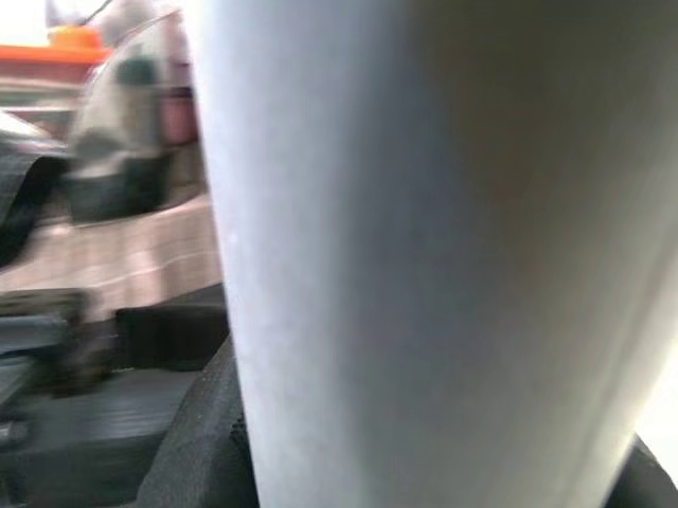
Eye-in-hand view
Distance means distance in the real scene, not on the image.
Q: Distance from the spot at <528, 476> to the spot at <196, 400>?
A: Approx. 0.052 m
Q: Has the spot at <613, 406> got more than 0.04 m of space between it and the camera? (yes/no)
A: Yes
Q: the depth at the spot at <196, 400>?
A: Approx. 0.067 m
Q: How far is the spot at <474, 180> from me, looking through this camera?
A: Approx. 0.045 m
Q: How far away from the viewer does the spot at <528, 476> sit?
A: Approx. 0.062 m
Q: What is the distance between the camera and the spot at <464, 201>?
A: Approx. 0.046 m
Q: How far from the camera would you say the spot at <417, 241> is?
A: Approx. 0.049 m
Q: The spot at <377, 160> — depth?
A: Approx. 0.047 m
